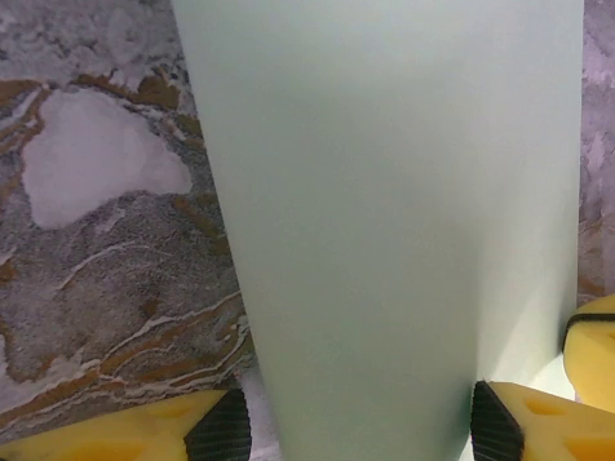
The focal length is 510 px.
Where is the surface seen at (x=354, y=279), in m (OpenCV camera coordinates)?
(0.008, 0.008, 0.082)

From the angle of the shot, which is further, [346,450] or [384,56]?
[346,450]

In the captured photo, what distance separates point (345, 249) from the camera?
0.262 feet

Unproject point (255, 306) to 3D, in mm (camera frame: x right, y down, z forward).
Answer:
(-9, 13, 86)

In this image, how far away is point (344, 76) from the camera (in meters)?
0.071

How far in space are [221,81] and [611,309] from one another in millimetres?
106

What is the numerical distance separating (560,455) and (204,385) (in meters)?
0.057

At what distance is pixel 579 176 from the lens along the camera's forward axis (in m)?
0.112

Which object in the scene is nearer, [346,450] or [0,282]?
[0,282]

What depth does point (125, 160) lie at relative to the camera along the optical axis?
0.074m

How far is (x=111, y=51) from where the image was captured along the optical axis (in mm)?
69

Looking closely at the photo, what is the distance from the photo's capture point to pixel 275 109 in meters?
0.071

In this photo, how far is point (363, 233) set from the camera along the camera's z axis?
3.15 inches

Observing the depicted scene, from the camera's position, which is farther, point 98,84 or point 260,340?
point 260,340

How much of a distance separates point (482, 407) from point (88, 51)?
8.2 cm

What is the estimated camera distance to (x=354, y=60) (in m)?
0.071

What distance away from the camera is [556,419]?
70 millimetres

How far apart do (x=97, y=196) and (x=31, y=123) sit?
0.013 meters

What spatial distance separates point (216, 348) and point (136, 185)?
31 millimetres

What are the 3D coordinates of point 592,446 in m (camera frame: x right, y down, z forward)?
(0.039, 0.030, 0.066)

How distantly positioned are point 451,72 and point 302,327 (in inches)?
1.89
